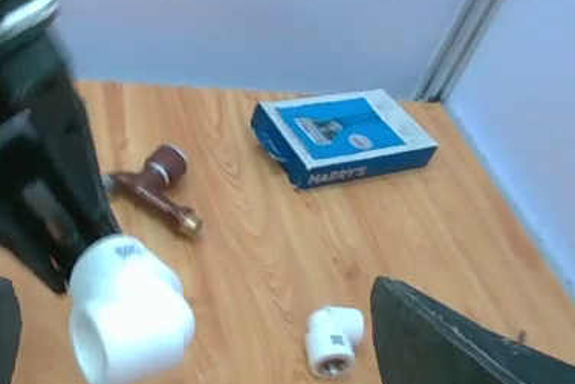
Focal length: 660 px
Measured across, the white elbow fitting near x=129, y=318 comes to 4 centimetres.
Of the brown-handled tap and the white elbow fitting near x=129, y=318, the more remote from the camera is the brown-handled tap.
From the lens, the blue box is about 74 centimetres away.
